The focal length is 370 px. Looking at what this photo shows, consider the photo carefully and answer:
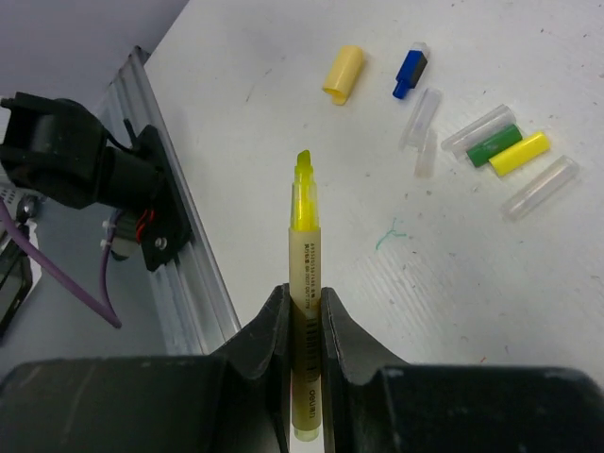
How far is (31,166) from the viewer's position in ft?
1.01

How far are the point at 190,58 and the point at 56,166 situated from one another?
0.806 feet

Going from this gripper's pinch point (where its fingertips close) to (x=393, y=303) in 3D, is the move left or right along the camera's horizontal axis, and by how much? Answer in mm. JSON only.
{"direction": "right", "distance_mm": 56}

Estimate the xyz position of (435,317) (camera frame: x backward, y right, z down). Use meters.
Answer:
(-0.224, 0.076, 0.052)

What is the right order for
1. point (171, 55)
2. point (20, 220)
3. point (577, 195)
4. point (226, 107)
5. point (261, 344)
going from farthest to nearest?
1. point (20, 220)
2. point (171, 55)
3. point (226, 107)
4. point (577, 195)
5. point (261, 344)

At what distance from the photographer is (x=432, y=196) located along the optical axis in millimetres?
243

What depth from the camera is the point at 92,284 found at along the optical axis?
484mm

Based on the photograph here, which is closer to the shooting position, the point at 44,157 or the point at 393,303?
the point at 393,303

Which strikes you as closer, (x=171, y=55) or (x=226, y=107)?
(x=226, y=107)

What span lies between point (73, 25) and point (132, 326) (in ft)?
1.44

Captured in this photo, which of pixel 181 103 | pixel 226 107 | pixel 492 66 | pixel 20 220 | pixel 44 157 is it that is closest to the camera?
pixel 492 66

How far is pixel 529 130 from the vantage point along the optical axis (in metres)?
0.22

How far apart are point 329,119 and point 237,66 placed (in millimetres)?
166

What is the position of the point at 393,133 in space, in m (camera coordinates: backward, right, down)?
(-0.273, 0.061, -0.073)

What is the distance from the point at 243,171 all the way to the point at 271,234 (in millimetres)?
81

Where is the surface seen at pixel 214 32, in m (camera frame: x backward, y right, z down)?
(-0.460, -0.119, -0.250)

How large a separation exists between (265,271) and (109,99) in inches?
18.39

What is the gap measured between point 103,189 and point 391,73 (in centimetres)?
29.3

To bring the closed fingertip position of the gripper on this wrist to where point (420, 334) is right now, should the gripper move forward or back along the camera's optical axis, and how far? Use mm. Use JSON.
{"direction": "forward", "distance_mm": 78}

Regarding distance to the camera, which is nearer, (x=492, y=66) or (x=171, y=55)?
(x=492, y=66)

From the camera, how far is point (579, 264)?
7.42 inches

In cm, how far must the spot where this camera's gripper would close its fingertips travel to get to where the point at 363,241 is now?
12.4

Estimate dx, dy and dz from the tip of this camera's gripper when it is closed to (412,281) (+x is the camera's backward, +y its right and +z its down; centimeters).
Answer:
(-8.9, 6.8, 1.4)

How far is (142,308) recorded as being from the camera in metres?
0.40

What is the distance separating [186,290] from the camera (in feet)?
1.21

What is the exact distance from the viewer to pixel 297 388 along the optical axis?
0.12m

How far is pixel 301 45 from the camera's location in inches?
14.05
